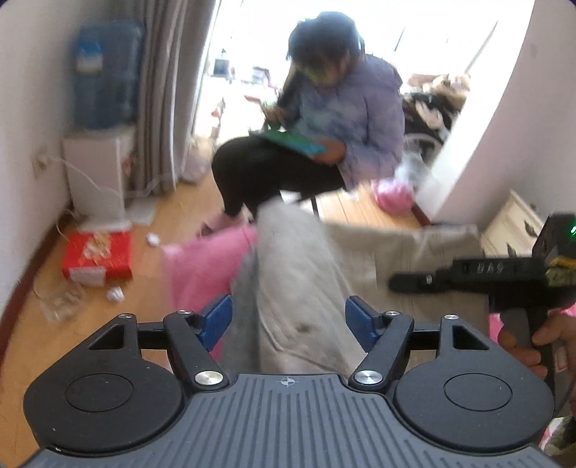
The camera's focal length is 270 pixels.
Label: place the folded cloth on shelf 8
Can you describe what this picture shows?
A black gripper holds a crumpled grey-beige piece of fabric in a bright room, with a person in a lilac jacket sitting in the background.

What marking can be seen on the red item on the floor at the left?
It has pale, light-coloured markings on its red surface.

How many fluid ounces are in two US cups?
16 fluid ounces

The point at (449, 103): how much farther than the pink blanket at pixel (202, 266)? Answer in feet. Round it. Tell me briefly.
Close to 4 ft.

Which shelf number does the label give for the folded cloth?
The label says shelf 8.

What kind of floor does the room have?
A brown, wood-look floor

